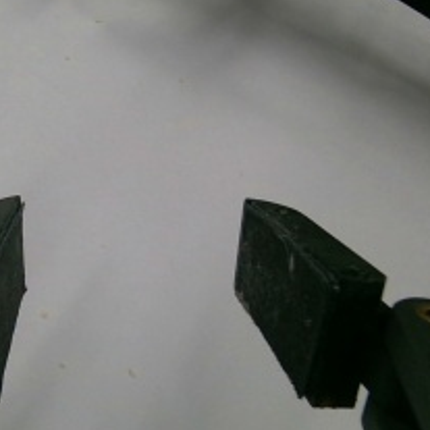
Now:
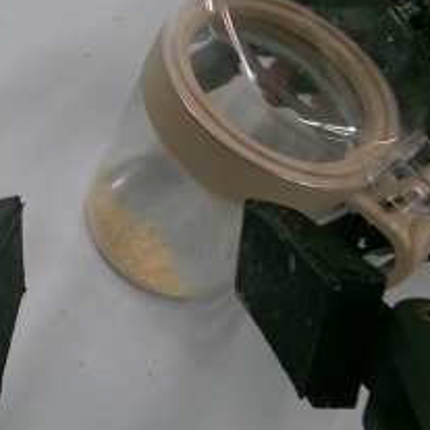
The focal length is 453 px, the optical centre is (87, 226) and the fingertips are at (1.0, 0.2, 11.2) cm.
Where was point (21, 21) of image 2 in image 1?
[2, 28]
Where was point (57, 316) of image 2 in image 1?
[38, 319]
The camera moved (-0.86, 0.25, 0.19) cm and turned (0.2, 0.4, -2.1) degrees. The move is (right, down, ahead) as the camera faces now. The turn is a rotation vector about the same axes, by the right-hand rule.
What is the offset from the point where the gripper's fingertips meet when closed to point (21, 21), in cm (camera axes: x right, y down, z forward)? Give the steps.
Match in image 1: (2, 28)
Lens distortion: small
With the camera's turn undone = (2, 28) rotated by (-0.2, -0.4, 2.1) degrees = (6, 27)
Shift in x = 6 - 21 = -15 px
Pixels from centre = 6 - 87 = -81 px
Depth = (focal length · move right - pixels from centre · move ahead) / shift = (453 · (-0.86) - (-81) · 0.19) / (-15) = (-389.58 - (-15.39)) / (-15) = -374.19 / (-15) = 24.9 cm
Right of the camera = (x - centre x) · depth / focal length = (21 - 87) · 24.9 / 453 = -3.6 cm
Down from the camera = (y - centre y) · depth / focal length = (21 - 226) · 24.9 / 453 = -11.3 cm
From the fingertips = (right, down, depth) - fingertips = (-3.6, -11.3, 24.9) - (1.0, 0.2, 11.2) = (-4.6, -11.5, 13.7) cm
Would closing now pinch that exact spot? no
